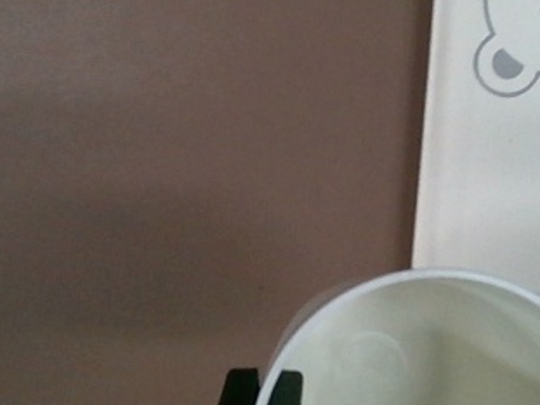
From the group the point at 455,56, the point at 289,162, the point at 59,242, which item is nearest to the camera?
the point at 455,56

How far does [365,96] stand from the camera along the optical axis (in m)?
0.33

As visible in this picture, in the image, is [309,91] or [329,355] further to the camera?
[309,91]

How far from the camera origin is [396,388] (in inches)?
8.27

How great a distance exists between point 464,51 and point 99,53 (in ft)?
0.59

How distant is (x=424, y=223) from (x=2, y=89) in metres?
0.23

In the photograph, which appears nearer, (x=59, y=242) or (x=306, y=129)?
(x=306, y=129)

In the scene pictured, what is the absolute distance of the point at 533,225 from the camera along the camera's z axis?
325 mm

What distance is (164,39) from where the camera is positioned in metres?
0.34

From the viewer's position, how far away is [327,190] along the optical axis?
0.34m

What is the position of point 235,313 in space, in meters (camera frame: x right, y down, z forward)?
(-0.018, 0.058, 0.356)

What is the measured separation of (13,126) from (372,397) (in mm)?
240

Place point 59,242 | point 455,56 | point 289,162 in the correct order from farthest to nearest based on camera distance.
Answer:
point 59,242 > point 289,162 > point 455,56

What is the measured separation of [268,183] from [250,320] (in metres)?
0.07

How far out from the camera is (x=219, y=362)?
1.185 ft

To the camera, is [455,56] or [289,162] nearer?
[455,56]

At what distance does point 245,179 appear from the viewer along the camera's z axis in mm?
343

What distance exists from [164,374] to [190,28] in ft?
0.60

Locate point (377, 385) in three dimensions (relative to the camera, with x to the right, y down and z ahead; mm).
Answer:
(34, 57, 210)

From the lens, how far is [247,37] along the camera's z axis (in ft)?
1.08

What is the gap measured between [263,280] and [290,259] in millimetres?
18

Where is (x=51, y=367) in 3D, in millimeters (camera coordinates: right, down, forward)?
(-118, 89, 374)

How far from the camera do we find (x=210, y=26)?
0.33 m
